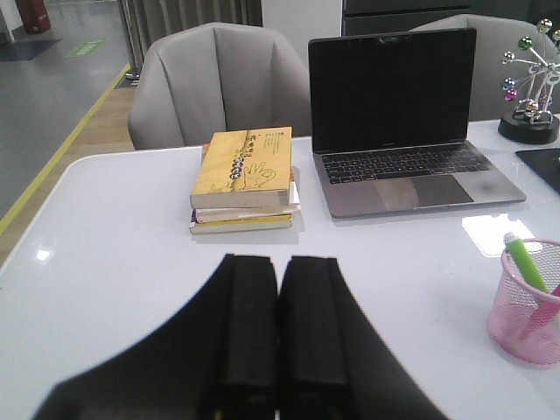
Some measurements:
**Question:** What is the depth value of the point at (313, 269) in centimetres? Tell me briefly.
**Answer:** The depth is 10.6 centimeters.

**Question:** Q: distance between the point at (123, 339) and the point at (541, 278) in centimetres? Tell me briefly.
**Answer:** That's roughly 44.6 centimeters.

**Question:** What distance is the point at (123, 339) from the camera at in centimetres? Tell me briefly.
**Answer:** Around 48.8 centimeters.

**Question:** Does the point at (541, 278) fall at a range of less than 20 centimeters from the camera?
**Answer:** nope

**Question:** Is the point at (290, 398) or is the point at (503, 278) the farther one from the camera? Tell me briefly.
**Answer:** The point at (503, 278), it's more distant.

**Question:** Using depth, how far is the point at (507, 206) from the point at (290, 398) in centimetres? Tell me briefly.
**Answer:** That's roughly 68.3 centimeters.

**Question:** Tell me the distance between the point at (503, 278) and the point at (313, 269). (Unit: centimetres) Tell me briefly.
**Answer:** Around 39.6 centimeters.

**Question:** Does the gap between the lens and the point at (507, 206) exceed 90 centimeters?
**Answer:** nope

